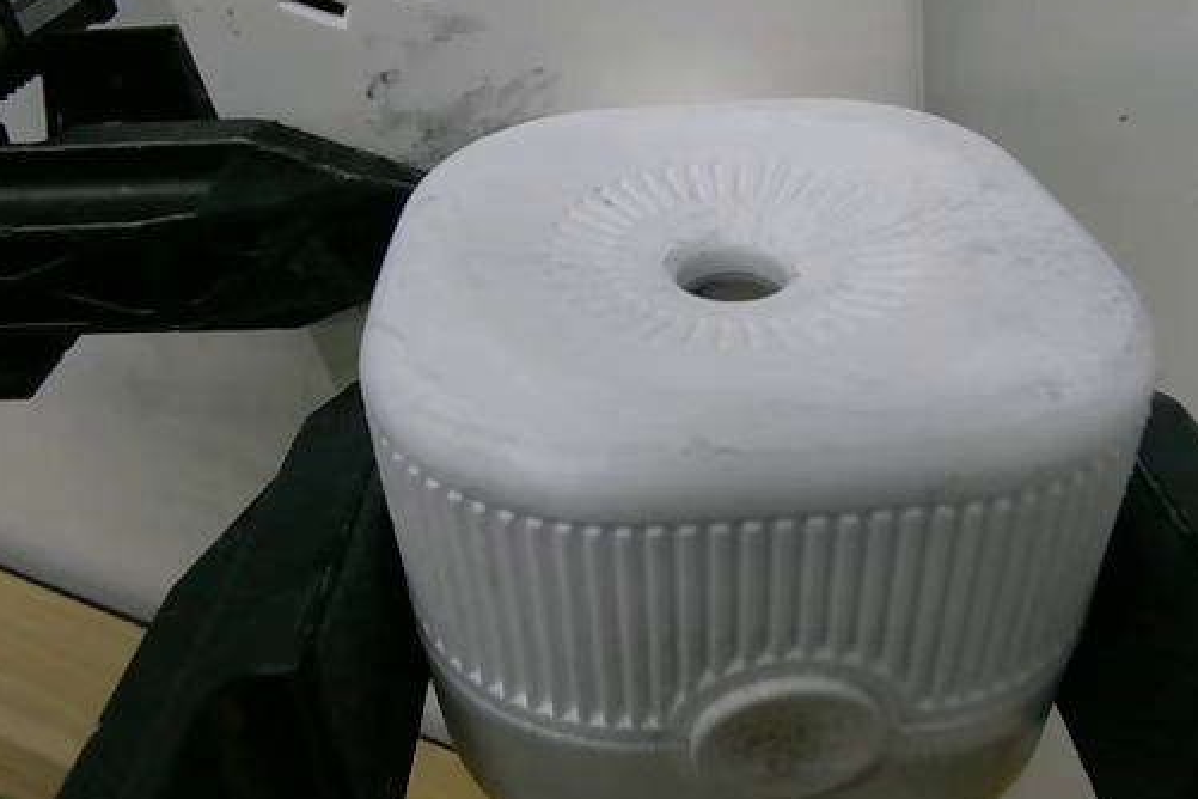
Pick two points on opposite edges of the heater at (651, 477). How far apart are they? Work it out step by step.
True size ≈ 5.1 cm
Edges: (381, 477), (1127, 477)
Apparent size = 1127 − 381 = 746 px
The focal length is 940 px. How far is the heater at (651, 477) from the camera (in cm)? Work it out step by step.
Depth = focal length × true size ÷ apparent size = 940 × 5.1 ÷ 746 = 6.4 cm
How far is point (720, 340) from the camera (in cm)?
6.4
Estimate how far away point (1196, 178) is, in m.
0.173
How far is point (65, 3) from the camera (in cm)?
14.7
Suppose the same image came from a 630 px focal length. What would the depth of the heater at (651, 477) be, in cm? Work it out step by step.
Depth = focal length × true size ÷ apparent size = 630 × 5.1 ÷ 746 = 4.3 cm
